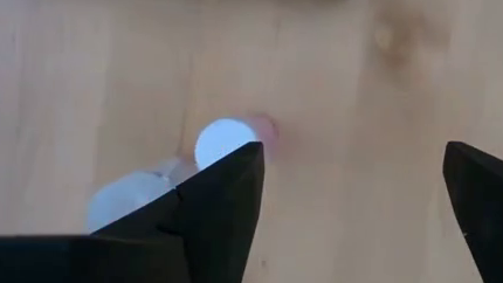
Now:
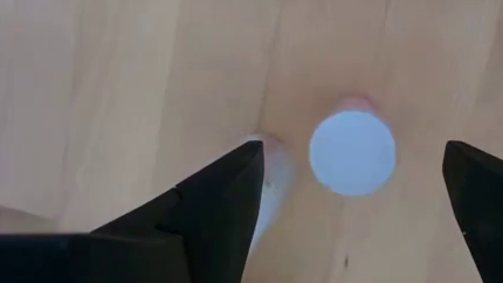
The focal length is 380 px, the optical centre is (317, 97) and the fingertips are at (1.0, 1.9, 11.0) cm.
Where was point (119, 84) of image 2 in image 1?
[58, 121]
